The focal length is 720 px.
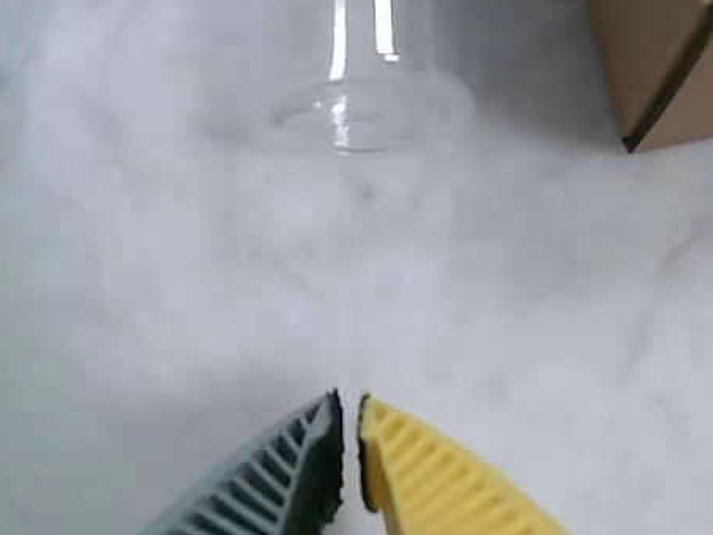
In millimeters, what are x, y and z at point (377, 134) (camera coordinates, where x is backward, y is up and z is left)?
(-197, 36, -6)

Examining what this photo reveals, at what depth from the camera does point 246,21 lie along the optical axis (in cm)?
20.3

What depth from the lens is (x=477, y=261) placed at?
18.7 centimetres

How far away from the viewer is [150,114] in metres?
0.205

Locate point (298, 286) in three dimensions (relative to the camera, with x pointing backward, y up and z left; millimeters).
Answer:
(-192, -5, 15)

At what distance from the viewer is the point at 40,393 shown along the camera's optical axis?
0.652 feet

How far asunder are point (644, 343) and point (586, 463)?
3.3cm

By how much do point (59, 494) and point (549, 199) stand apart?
152mm

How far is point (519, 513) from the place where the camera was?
10.1 centimetres

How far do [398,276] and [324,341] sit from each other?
26mm

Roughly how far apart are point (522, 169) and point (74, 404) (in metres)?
0.136

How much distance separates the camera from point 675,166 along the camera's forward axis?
0.185 metres

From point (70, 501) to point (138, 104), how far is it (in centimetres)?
11.0

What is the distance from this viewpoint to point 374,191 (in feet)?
0.634

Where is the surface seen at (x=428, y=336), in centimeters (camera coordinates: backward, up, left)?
(-18.5, -1.8, -1.9)

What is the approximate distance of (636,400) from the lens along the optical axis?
17.5 cm

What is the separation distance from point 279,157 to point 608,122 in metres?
0.088

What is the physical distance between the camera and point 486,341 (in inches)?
7.21
